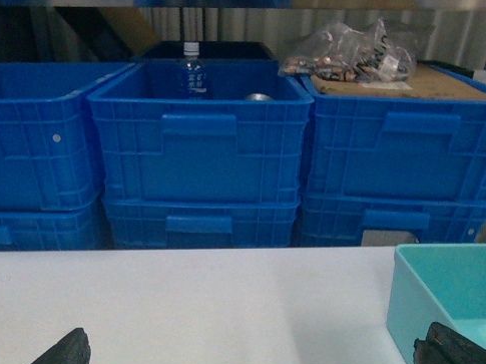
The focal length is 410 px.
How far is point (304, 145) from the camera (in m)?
0.653
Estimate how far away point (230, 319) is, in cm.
48.3
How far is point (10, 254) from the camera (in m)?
0.599
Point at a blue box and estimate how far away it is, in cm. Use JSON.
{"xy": [225, 147], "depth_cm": 58.8}
